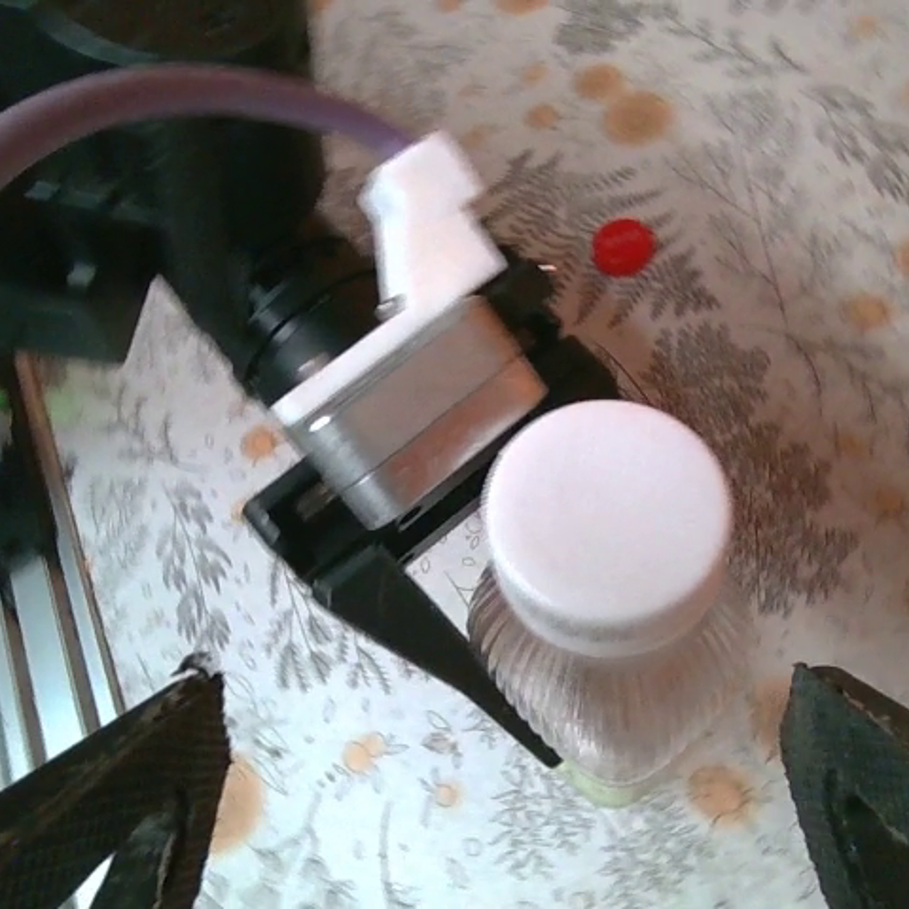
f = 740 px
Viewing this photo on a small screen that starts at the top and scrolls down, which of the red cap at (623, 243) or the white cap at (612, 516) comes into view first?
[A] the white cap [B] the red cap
B
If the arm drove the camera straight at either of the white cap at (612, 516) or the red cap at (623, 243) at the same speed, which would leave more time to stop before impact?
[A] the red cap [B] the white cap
A
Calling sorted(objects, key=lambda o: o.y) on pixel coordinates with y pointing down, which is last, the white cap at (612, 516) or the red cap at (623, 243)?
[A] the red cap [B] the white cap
B
